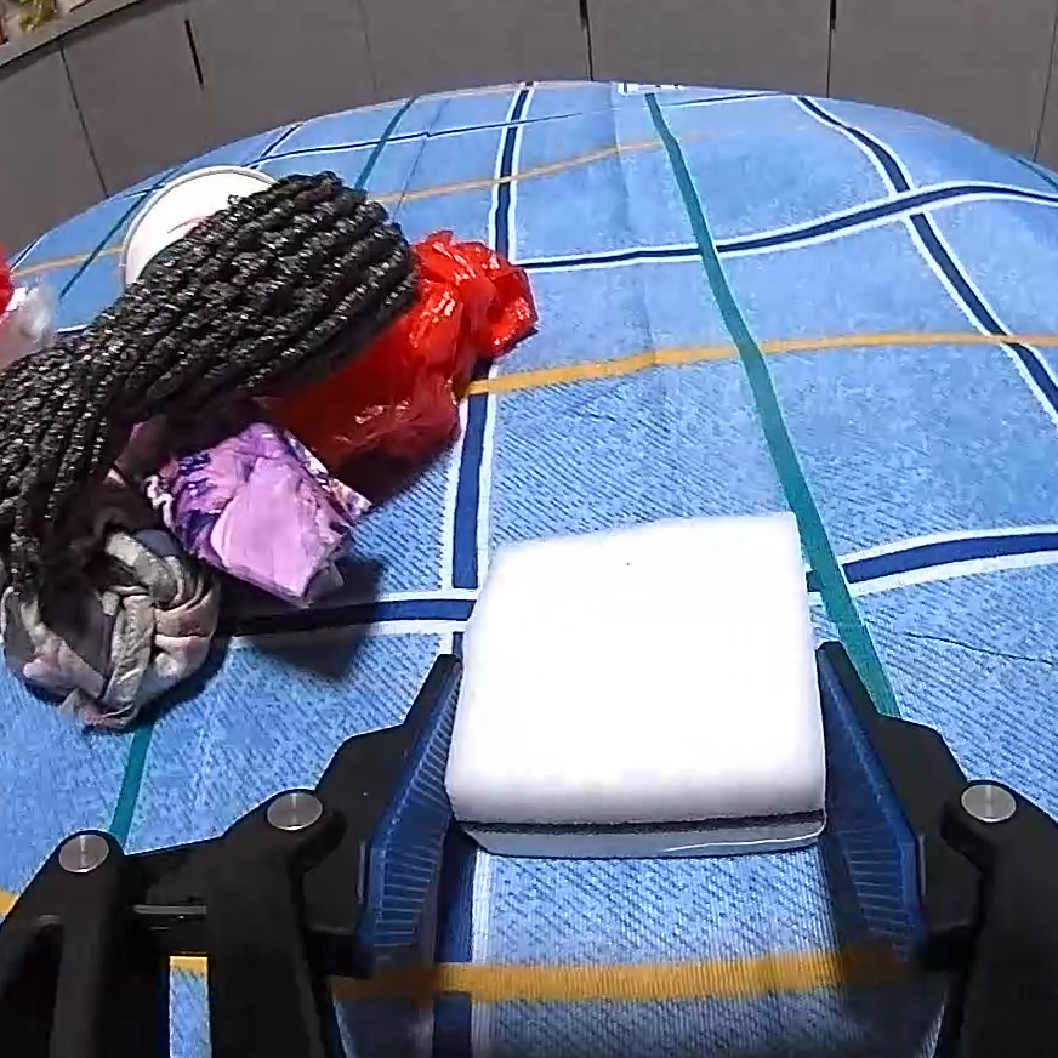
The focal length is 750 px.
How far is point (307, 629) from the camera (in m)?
0.152
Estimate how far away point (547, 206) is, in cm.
29.6
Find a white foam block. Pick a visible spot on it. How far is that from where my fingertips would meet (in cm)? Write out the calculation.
Where the fingertips would meet: pixel (637, 683), depth ≈ 12.9 cm
White foam block: pixel (636, 604), depth ≈ 11.9 cm
Forward = object depth − fingertip depth = 11.9 − 12.9 = -1.0 cm
Right of the fingertips ≈ 0.0 cm
Down from the fingertips ≈ -1.6 cm
Distance = √(forward² + right² + down²) = √((-1.0)² + 0.0² + (-1.6)²) = 1.9 cm
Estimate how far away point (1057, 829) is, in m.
0.067
